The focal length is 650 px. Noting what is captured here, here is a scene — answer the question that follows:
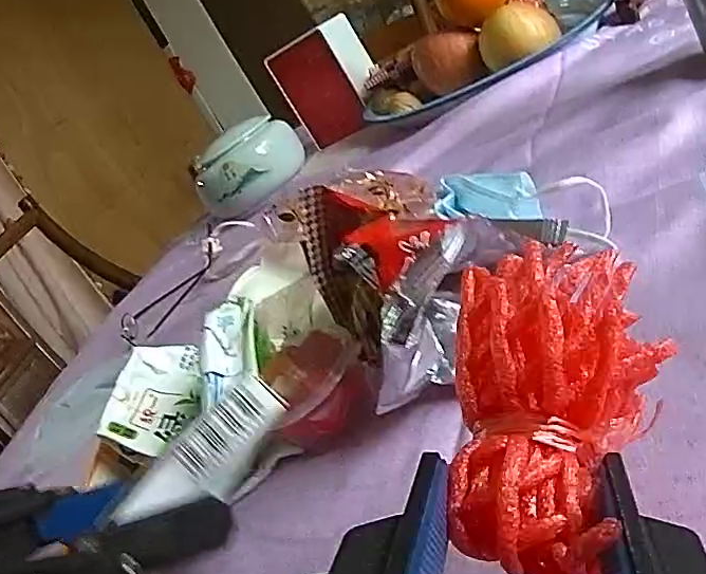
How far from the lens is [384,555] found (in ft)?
0.30

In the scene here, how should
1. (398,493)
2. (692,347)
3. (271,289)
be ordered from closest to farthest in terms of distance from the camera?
(692,347) → (398,493) → (271,289)

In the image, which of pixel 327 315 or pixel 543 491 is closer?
pixel 543 491

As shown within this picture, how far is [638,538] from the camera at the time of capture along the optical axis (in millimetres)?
83

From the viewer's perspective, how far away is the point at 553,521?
4.08 inches

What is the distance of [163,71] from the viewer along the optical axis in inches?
107.07

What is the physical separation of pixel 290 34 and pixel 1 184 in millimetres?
1289

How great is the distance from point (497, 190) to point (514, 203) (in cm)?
1.5

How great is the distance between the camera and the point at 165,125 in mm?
2670

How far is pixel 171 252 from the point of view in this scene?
0.82m

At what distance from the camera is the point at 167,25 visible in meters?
2.69

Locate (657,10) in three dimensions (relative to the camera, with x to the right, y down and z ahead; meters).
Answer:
(0.288, -0.283, 0.556)

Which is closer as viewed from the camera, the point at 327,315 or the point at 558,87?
the point at 327,315

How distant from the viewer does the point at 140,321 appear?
2.119 ft

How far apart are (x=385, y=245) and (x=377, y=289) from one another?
0.050ft

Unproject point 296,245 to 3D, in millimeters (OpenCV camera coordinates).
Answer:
(-33, -23, 374)

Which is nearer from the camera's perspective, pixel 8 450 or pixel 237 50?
pixel 8 450

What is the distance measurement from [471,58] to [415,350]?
469 millimetres

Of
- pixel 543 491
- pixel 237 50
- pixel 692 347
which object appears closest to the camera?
pixel 543 491

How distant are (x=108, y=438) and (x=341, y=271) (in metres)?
0.14

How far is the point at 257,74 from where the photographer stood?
8.836 ft

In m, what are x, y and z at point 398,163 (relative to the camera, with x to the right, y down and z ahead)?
(0.036, -0.101, 0.528)

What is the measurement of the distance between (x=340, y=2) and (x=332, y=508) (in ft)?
9.30
